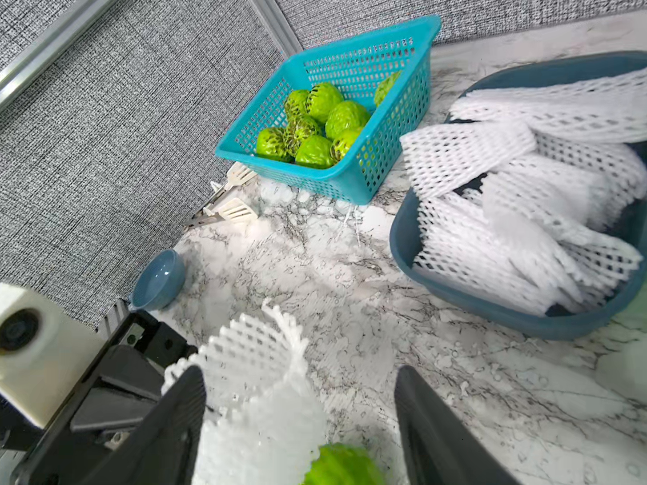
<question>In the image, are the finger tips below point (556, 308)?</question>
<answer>yes</answer>
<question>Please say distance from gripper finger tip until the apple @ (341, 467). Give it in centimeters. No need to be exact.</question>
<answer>17</answer>
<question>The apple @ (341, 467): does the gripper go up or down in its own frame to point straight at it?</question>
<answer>down</answer>
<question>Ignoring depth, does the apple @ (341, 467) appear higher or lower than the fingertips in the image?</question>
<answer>lower</answer>
